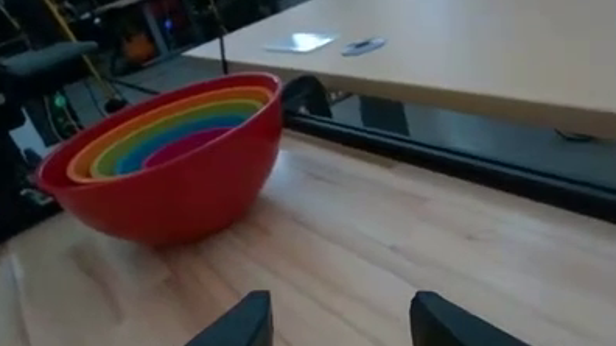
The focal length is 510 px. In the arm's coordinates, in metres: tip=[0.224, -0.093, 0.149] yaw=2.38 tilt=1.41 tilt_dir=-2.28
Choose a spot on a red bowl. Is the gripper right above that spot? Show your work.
Red bowl: at (164, 204)
Spot straight below the gripper: below the image
Error right in the image ≈ -0.157 m
Error up in the image ≈ 0.294 m
Image right, in the arm's axes = (cos(yaw), sin(yaw)) = (cos(2.38), sin(2.38)) = (-0.724, 0.690)
Image up, in the arm's axes = (-sin(yaw), cos(yaw)) = (-0.690, -0.724)
Move = error right * image right + error up * image up = -0.157 * (-0.724, 0.690) + 0.294 * (-0.690, -0.724) = (-0.089, -0.321) m
Target = tip + move = (0.224, -0.093) + (-0.089, -0.321) = (0.135, -0.414) m
Distance to move = sqrt((-0.089)^2 + (-0.321)^2) = 0.333 m
Lined up (within 0.02 m)? 0.333 >= 0.02, so no
